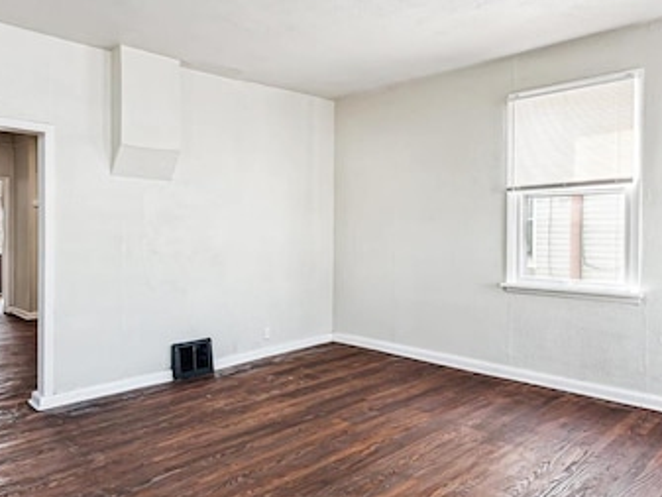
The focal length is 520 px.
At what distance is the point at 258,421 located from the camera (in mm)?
3557

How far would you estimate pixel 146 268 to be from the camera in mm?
4361

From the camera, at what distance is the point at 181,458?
2.98 metres

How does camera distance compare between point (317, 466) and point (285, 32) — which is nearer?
point (317, 466)

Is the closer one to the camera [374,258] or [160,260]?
[160,260]

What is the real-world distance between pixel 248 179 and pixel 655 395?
12.5 feet

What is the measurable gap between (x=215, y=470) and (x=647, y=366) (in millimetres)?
3061

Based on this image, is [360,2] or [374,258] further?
[374,258]

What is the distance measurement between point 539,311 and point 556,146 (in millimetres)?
1352

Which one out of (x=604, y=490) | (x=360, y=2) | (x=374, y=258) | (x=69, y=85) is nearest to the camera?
(x=604, y=490)

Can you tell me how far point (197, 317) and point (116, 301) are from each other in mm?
792

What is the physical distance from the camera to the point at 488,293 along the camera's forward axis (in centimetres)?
470

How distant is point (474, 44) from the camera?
13.3ft

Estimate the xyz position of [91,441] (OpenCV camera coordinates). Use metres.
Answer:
(-1.49, 1.18, 3.21)

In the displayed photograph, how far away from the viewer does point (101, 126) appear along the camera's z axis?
4.03m

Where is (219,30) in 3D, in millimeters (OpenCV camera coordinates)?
(-814, -1576, 3672)

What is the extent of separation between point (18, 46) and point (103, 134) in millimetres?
816

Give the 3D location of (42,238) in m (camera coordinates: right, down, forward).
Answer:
(-2.14, -0.08, 3.77)

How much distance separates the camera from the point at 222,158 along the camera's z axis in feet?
16.1

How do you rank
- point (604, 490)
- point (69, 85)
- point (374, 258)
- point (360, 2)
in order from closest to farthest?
1. point (604, 490)
2. point (360, 2)
3. point (69, 85)
4. point (374, 258)

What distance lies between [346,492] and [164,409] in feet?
5.65

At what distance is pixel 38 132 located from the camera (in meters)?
3.71

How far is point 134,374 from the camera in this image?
4.28 metres
